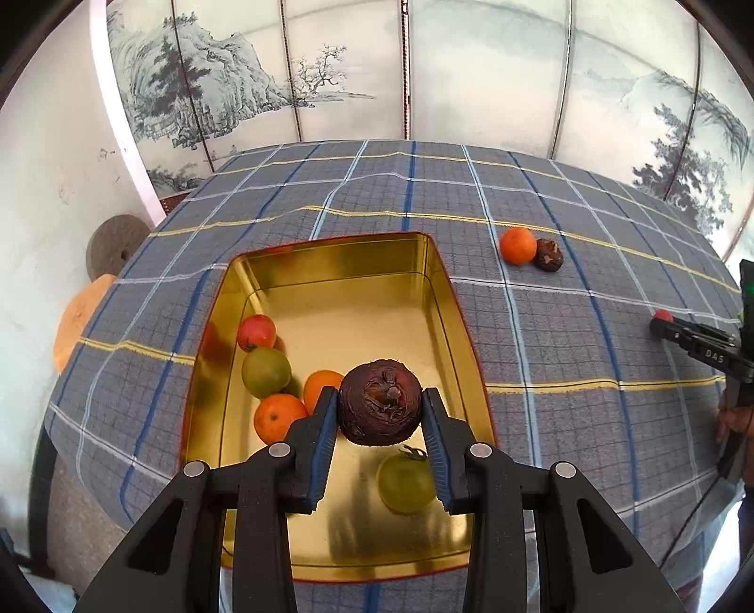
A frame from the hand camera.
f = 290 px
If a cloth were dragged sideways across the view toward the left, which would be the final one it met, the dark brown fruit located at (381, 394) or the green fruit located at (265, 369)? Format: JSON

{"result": "the green fruit"}

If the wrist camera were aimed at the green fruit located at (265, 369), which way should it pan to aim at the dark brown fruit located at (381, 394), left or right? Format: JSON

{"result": "right"}

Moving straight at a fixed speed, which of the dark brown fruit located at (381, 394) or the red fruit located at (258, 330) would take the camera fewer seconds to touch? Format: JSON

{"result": "the dark brown fruit"}

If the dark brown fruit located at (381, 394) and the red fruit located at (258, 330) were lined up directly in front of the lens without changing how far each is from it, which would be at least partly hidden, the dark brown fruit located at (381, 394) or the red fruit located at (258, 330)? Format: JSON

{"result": "the red fruit"}

